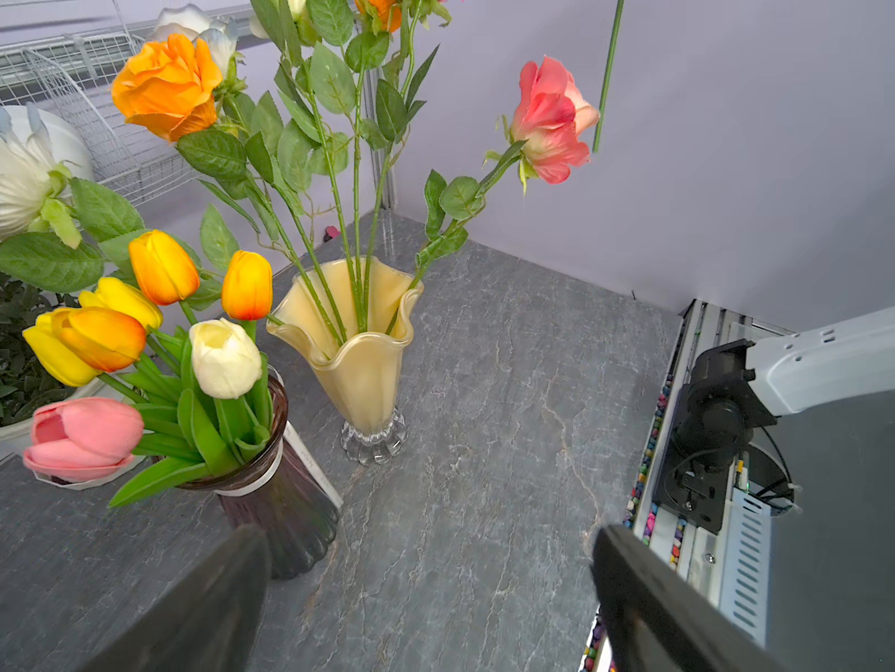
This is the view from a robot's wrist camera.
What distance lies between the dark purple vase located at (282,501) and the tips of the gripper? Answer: about 11.3 in
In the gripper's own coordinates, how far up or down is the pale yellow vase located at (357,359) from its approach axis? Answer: 3.4 in down
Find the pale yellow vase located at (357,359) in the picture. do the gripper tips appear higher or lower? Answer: lower
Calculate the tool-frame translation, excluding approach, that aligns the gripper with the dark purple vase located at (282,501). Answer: 4.9 in to the left and 7.5 in down
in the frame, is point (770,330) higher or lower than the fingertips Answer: higher
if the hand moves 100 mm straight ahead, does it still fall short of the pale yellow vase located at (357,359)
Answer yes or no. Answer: yes
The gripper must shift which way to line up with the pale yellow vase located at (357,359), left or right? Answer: left
